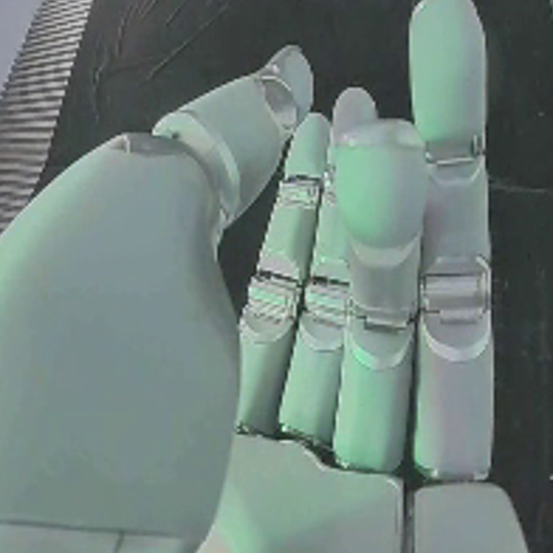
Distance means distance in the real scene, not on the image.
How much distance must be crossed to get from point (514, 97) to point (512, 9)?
0.192 m

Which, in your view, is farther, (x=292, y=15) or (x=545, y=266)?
(x=292, y=15)

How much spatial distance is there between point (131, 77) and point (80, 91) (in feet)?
0.643

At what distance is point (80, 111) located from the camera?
3.234 ft

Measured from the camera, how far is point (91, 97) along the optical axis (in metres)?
0.987

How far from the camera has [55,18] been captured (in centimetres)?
122.7

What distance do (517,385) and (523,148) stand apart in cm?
37.4

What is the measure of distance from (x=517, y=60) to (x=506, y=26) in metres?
0.075

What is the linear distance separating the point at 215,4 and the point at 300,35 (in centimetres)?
27.9

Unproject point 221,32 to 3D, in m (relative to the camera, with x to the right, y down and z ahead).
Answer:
(-0.132, -0.513, 0.913)

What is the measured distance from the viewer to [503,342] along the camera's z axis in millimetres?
668

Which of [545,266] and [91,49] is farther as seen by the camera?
[91,49]

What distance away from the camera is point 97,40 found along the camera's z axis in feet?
3.401

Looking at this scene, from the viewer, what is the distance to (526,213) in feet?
2.281

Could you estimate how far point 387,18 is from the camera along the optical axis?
806 millimetres

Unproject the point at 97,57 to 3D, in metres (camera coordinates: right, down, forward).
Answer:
(-0.550, -0.546, 1.020)

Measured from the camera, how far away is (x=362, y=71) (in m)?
0.800

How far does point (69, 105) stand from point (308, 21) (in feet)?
2.445

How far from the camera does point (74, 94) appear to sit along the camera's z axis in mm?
1010

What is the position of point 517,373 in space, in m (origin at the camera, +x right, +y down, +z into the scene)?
(0.452, 0.153, 0.651)
